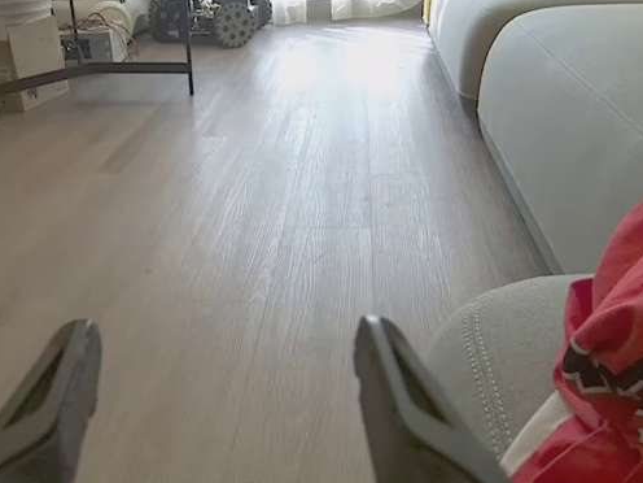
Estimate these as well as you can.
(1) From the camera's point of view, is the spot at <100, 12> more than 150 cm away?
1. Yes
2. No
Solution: 1.
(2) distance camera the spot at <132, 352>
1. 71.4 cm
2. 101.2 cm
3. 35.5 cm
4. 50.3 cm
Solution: 2.
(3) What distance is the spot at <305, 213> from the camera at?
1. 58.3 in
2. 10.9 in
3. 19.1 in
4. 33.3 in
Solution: 1.
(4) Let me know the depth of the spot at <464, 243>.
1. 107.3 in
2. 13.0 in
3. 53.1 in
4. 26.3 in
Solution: 3.
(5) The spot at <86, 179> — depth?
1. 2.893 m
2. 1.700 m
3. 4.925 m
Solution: 2.
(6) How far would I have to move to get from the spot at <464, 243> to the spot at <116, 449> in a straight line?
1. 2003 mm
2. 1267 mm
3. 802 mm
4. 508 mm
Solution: 3.
